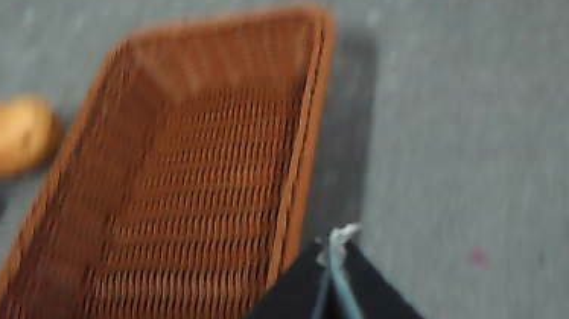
[request] Robot, how far forward along the gripper's pointing direction is the basket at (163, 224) from your fingertips?
a: 31.9 centimeters
b: 123.9 centimeters
c: 62.9 centimeters
d: 244.1 centimeters
[reply] a: 31.9 centimeters
[request] to reach the basket do the jaws go right?
a: No
b: Yes
[reply] a: No
